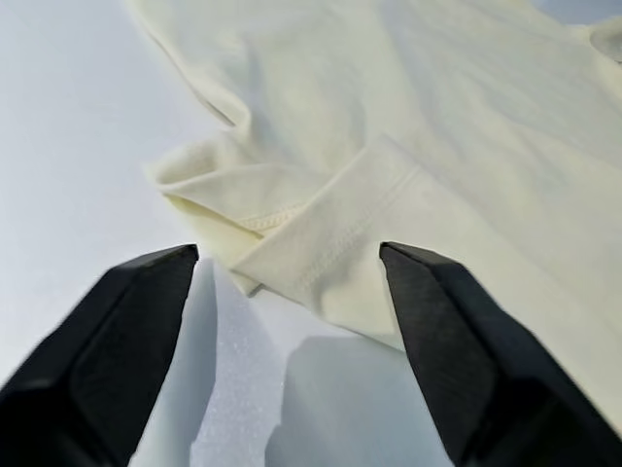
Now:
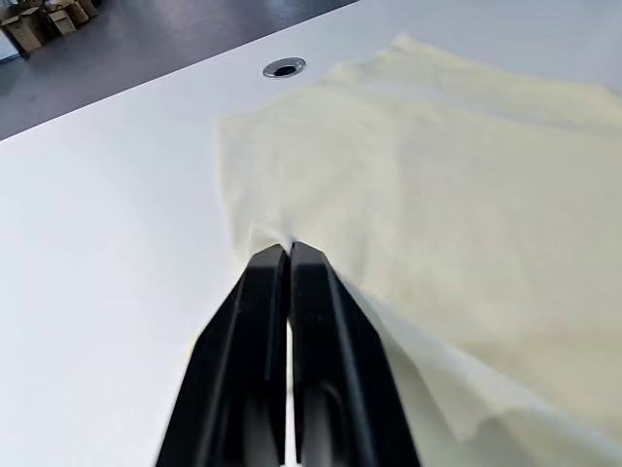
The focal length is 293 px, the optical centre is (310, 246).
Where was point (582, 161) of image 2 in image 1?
[488, 93]
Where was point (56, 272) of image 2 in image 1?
out of view
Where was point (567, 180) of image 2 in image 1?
[474, 107]
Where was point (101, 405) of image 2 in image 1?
out of view
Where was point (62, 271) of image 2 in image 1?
out of view
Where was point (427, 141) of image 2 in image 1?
[338, 32]
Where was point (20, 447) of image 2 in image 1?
out of view
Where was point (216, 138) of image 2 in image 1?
out of view
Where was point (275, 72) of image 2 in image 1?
out of view
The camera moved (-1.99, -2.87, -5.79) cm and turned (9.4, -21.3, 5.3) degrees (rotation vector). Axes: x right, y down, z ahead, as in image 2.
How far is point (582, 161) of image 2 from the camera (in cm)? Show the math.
Same point in image 1: (488, 93)
Lens distortion: small
Corrected for the turn = (488, 93) rotated by (-9.4, 21.3, -5.3) degrees = (642, 83)
Shift in y = 83 - 161 = -78 px
Pixels from centre = 83 - 246 = -163 px
Depth = (focal length · move down - pixels from centre · move ahead) / shift = (293 · (-2.87) - (-163) · (-5.79)) / (-78) = (-840.91 - 943.77) / (-78) = -1784.68 / (-78) = 22.9 cm
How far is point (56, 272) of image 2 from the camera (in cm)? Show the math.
Same point in image 1: out of view, so can't triangulate
Depth ≈ 26.2 cm
